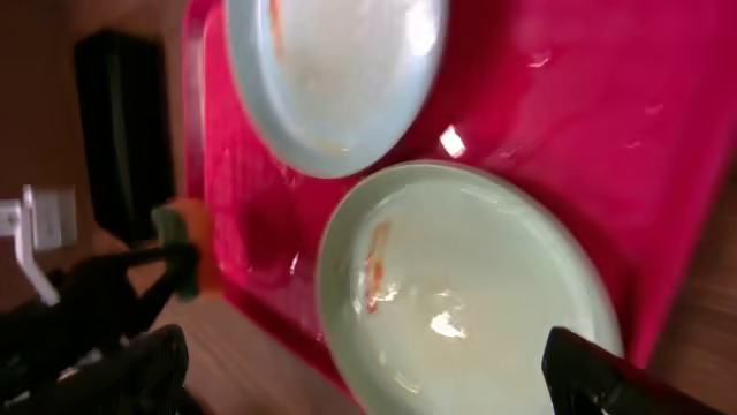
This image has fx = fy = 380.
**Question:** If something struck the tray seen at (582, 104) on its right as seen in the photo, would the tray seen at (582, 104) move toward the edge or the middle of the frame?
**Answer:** The middle.

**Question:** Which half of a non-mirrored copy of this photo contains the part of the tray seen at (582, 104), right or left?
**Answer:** Right.

